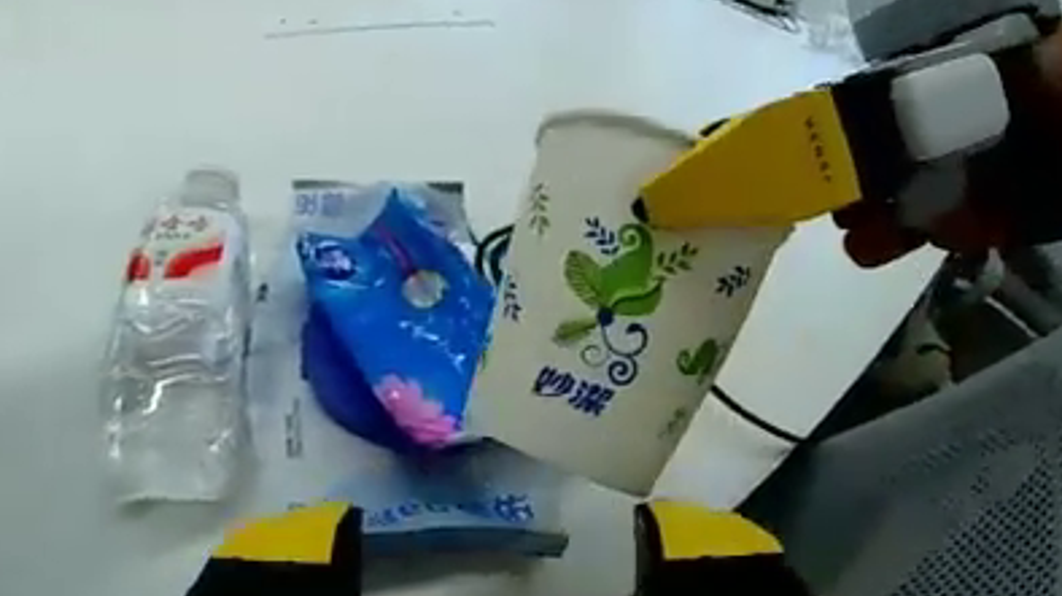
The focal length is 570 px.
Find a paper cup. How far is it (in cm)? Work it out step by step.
Pixel: (618, 319)
Endpoints: (508, 255), (729, 342)
Apparent size = √((729 − 508)² + (342 − 255)²) = 238 px
Real size ≈ 5.7 cm
Depth = focal length × real size / apparent size = 570 × 5.7 / 238 = 13.7 cm
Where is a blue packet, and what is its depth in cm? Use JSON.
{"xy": [402, 298], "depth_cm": 24.5}
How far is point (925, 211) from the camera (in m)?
0.121
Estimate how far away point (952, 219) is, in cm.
12.4
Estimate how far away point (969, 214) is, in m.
0.124
